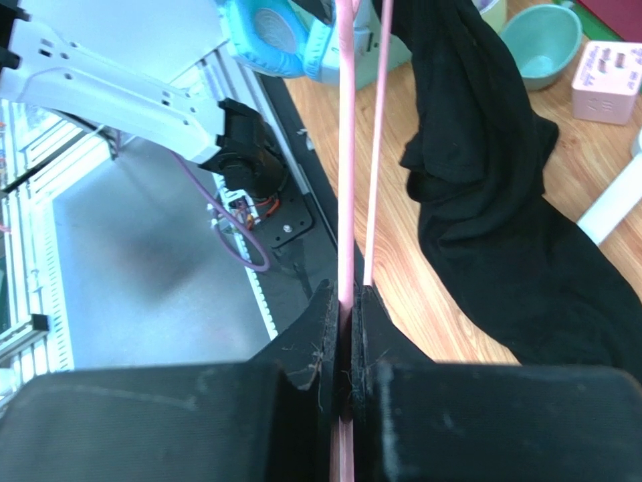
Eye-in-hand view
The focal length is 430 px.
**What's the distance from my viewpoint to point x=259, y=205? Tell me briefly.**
That's 622 mm.

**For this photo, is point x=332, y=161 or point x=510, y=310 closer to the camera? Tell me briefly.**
The nearer one is point x=510, y=310.

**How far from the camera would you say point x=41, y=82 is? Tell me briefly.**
I'd estimate 377 mm.

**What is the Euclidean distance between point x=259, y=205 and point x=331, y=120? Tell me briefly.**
My estimate is 162 mm.

